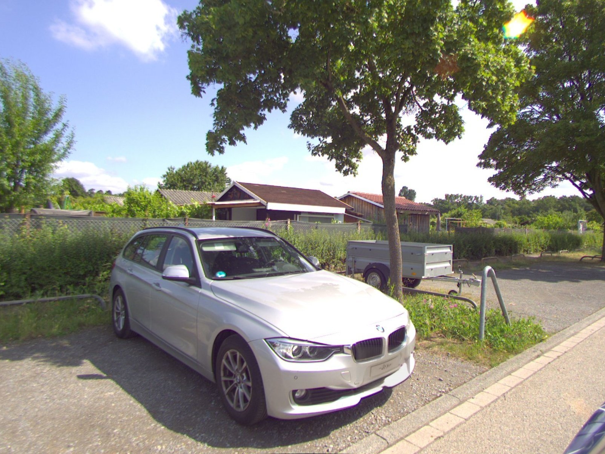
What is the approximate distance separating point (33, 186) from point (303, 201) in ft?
27.9

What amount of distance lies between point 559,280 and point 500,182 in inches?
349

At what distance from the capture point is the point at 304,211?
14572 millimetres

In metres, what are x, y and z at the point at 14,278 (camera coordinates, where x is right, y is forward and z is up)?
(-4.99, 6.61, -0.85)

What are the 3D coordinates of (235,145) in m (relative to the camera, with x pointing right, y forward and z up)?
(-0.94, 5.28, 1.10)

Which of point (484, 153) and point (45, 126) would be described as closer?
point (45, 126)

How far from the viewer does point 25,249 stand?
701 centimetres

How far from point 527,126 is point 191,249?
15.1 meters

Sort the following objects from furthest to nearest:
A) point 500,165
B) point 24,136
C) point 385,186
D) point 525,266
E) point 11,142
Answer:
point 500,165
point 525,266
point 24,136
point 11,142
point 385,186

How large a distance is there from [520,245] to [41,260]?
22171 millimetres

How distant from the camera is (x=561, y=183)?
1901 cm

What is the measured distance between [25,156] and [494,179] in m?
20.0

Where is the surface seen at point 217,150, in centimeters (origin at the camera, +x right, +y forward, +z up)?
(-116, 516, 102)

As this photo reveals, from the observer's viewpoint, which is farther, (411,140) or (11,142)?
(11,142)

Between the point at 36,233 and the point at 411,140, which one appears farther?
the point at 411,140

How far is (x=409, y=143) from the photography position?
8346 millimetres

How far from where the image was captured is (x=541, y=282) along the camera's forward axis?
9812 millimetres

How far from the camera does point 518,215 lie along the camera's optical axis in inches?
2723

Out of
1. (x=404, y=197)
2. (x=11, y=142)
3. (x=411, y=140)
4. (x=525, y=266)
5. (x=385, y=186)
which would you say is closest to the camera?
(x=385, y=186)

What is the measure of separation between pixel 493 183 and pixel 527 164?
13.8ft

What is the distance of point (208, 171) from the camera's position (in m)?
53.6

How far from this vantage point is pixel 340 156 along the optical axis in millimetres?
9071

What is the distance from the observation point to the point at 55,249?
23.5ft
